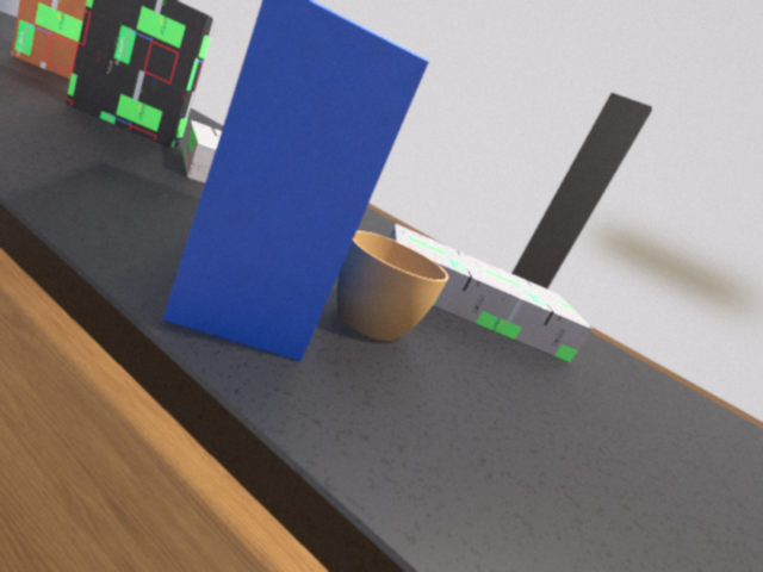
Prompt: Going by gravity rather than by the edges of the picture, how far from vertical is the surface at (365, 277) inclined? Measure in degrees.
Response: 4°

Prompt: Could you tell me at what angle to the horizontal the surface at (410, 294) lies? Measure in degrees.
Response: 86°

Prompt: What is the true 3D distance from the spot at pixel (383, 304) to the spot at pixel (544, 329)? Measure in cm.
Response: 21.7 centimeters

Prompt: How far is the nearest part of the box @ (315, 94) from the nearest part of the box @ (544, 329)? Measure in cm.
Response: 7.4 centimeters

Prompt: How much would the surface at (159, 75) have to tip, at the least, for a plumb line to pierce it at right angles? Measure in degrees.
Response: 90°

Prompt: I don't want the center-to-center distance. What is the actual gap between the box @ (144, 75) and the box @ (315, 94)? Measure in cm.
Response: 21.6 centimeters

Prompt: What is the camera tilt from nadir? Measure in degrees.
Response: 72°

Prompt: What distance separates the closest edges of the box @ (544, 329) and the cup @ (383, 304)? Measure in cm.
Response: 5.8 centimeters

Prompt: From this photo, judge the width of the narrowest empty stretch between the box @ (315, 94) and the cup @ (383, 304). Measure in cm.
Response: 1.5 centimeters

